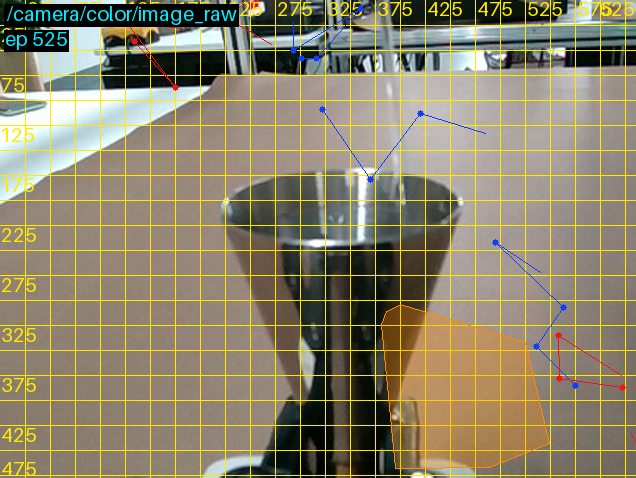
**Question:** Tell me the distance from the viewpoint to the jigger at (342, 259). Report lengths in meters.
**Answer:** Roughly 0.102 meters from the viewpoint.

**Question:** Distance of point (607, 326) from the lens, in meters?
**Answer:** Looks like 0.372 meters.

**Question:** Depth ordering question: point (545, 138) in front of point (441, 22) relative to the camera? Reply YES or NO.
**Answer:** YES.

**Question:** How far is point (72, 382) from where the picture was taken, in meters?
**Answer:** I'd say 0.395 meters.

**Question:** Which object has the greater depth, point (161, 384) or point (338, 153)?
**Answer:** It would be point (338, 153).

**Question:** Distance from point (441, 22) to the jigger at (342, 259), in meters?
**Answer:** Straight line: 1.697 meters.

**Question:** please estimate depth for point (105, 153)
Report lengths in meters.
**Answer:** Around 0.845 meters.

